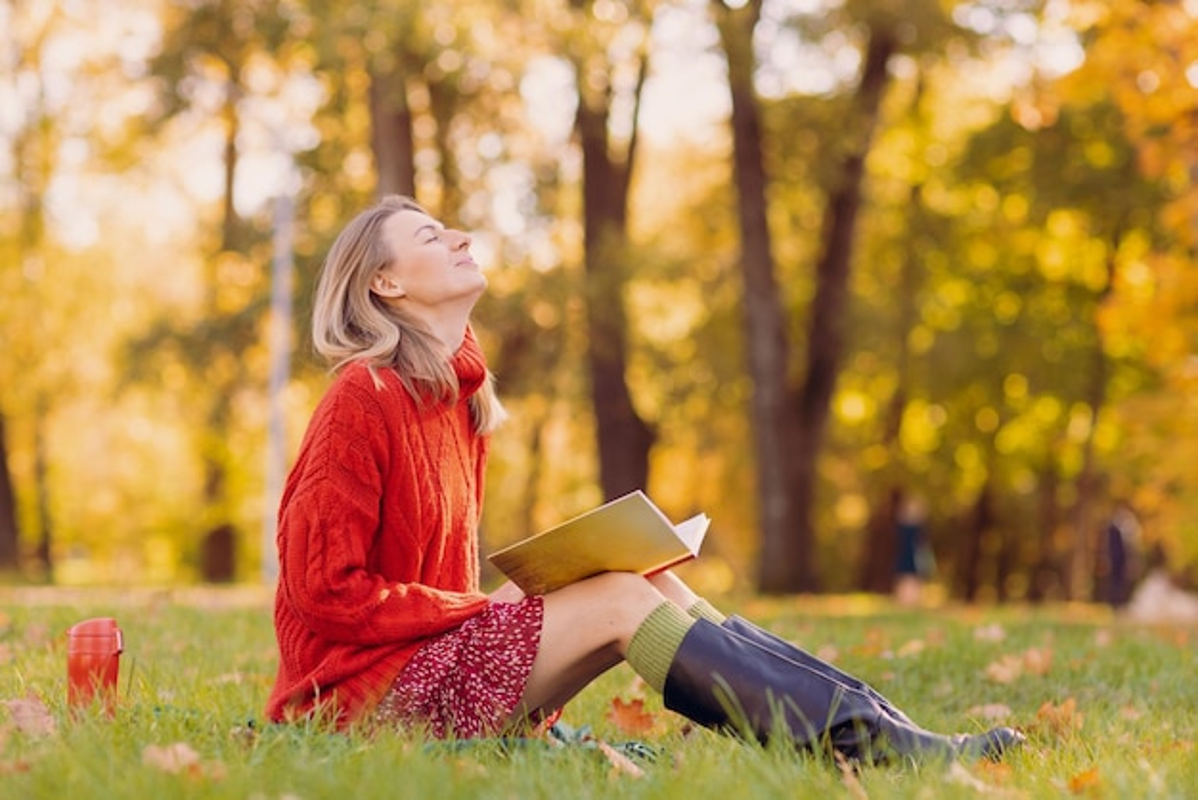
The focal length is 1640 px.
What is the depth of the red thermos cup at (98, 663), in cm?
410.2
